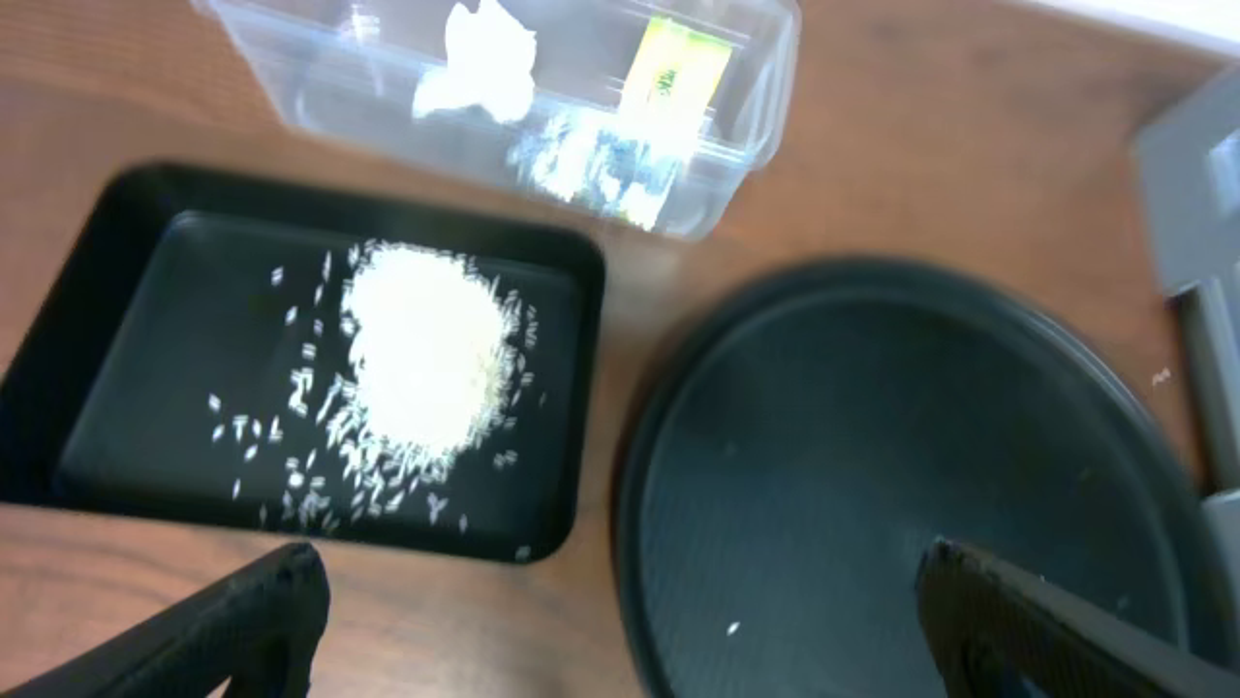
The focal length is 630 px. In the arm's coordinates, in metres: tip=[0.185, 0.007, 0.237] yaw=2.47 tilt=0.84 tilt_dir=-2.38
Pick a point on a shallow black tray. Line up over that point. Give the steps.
Shallow black tray: pixel (161, 332)
Where the gripper would land: (543, 590)
Error right in the picture ≈ -0.217 m
Error up in the picture ≈ 0.128 m
Picture right, in the arm's axes = (cos(yaw), sin(yaw)) = (cos(2.47), sin(2.47)) = (-0.783, 0.622)
Picture up, in the arm's axes = (-sin(yaw), cos(yaw)) = (-0.622, -0.783)
Move = error right × picture right + error up × picture up = -0.217 × (-0.783, 0.622) + 0.128 × (-0.622, -0.783) = (0.090, -0.235) m
New position = tip + move = (0.185, 0.007) + (0.090, -0.235) = (0.275, -0.228) m
Distance to move = √(0.090² + (-0.235)²) = 0.252 m
Lined up to begin with (within 0.02 m)? 0.252 ≥ 0.02, so no
